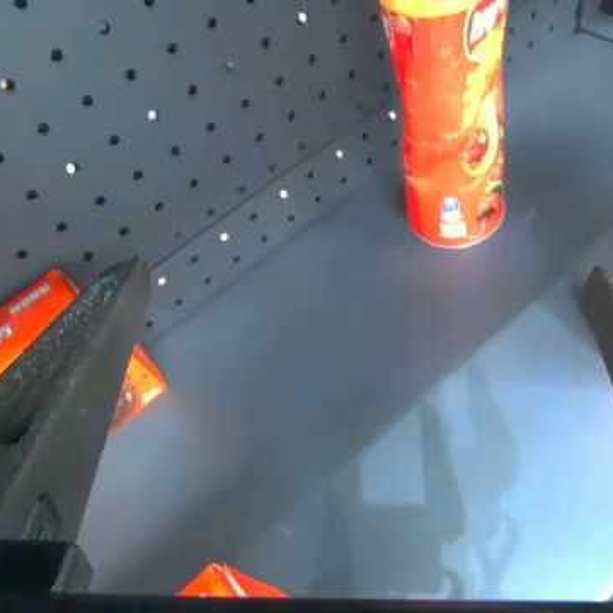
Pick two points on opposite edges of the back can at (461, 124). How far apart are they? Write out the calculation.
Actual span ≈ 5.7 cm
Endpoints: (402, 124), (504, 124)
Span in the image = 504 - 402 = 102 px
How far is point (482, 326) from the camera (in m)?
0.33
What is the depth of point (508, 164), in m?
0.40
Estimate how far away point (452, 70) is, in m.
0.26
